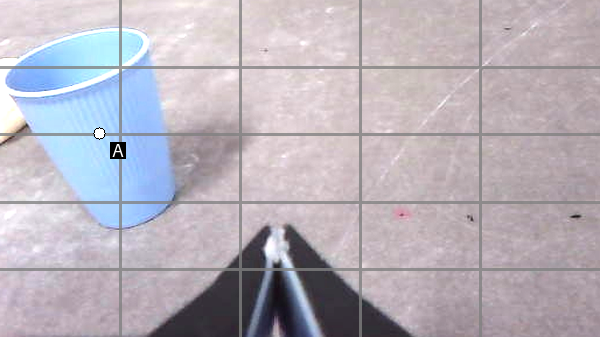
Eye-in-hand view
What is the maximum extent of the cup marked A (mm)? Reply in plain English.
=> The longest measurement of the cup marked A is around 122 mm.
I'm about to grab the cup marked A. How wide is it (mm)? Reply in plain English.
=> The cup marked A is approximately 67 mm in width.
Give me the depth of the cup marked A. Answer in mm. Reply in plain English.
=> The depth at the cup marked A is 292 mm.
